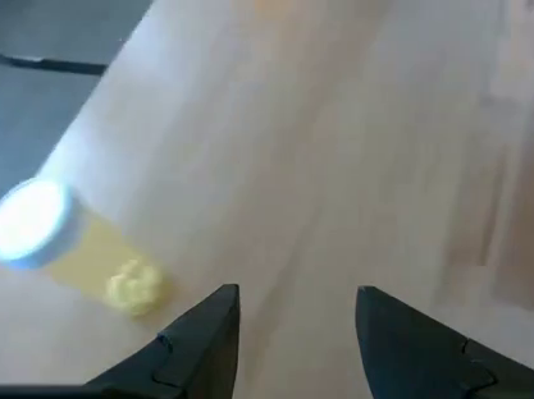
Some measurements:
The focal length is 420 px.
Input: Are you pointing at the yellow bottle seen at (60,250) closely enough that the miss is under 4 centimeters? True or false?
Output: false
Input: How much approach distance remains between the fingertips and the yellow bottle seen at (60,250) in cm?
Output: 0.9
